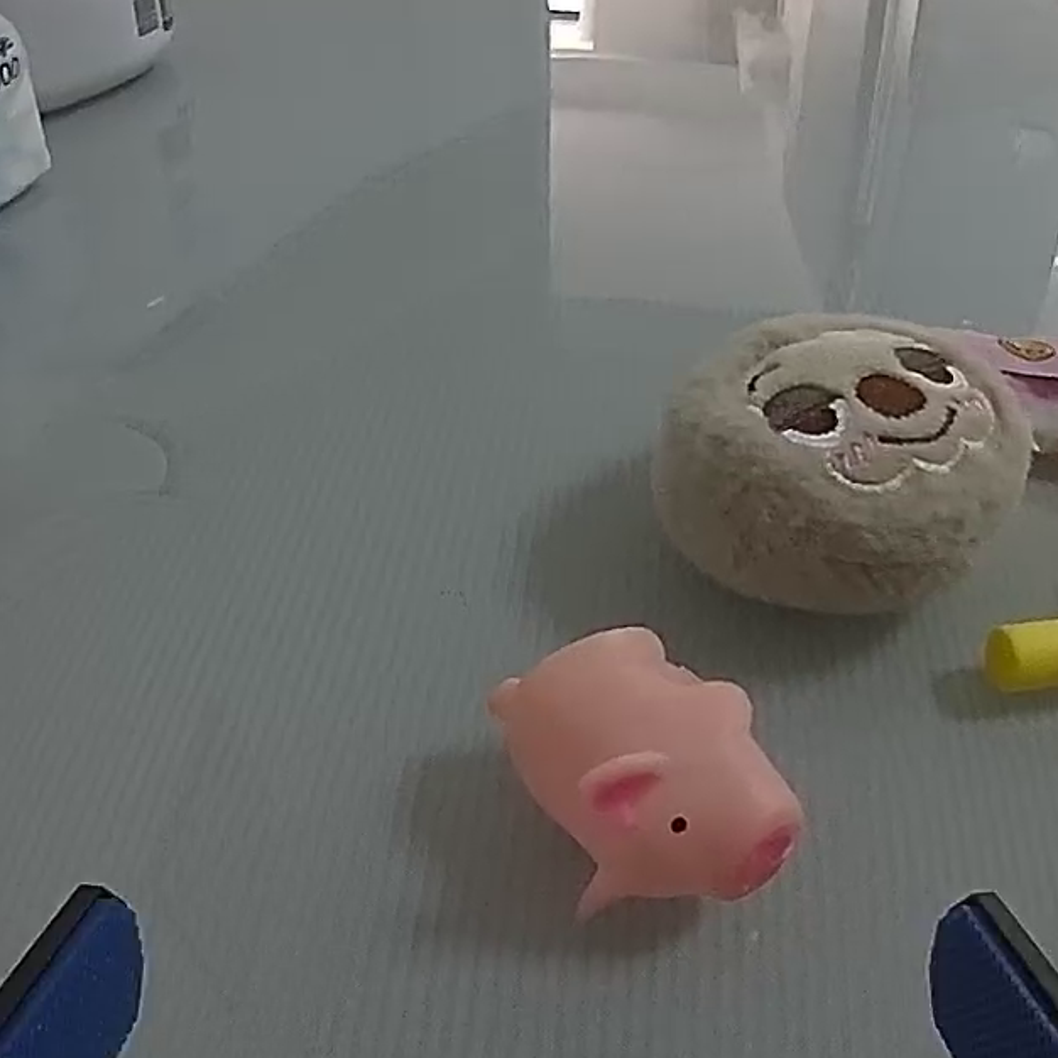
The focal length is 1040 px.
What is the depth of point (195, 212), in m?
0.34
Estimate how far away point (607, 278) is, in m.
0.30
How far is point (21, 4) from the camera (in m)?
0.38
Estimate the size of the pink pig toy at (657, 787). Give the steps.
True size ≈ 4.3 cm
Opposite edges: (591, 636), (705, 896)
Size in the image = √((705 - 591)² + (896 - 636)²) = 284 px
